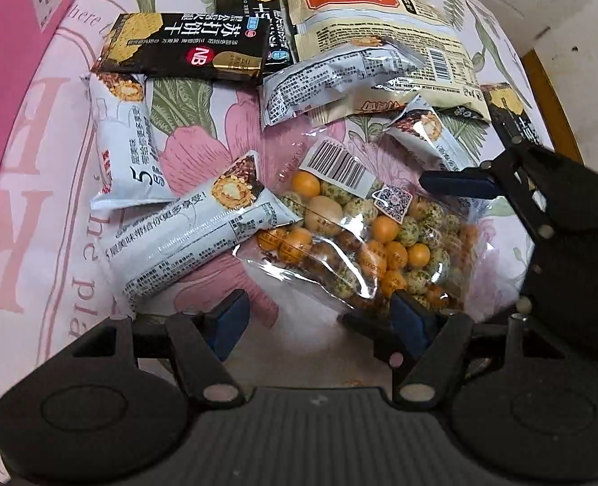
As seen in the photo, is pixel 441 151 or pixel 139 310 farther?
pixel 441 151

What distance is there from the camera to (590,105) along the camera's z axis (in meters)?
0.958

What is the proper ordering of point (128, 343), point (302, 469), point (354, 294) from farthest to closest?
point (354, 294) > point (128, 343) > point (302, 469)

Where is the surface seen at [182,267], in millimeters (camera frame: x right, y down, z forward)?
(-54, 12, 148)

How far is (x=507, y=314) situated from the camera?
0.121 meters

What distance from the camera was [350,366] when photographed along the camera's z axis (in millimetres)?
177

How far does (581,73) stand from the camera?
96.4 centimetres

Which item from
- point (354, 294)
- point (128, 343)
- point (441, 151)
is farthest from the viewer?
point (441, 151)

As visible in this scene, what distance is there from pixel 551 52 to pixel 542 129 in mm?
1454

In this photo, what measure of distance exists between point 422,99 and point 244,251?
6.09 inches

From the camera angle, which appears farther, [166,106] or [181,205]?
[166,106]

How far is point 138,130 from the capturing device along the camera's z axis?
0.501ft

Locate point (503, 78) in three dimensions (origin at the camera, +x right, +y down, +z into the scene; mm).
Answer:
(236, -187, 300)

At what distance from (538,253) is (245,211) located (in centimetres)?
13.8

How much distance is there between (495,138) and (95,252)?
0.333 m

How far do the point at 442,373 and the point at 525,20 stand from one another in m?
1.747

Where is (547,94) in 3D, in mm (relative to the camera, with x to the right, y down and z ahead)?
(1212, -701, 1180)

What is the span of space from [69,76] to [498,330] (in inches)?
10.79

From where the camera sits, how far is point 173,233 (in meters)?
0.143

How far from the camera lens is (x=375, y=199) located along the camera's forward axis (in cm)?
18.0

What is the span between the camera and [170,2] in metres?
0.203

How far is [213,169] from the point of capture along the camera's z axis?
0.598 ft

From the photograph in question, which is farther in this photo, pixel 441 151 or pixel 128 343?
pixel 441 151
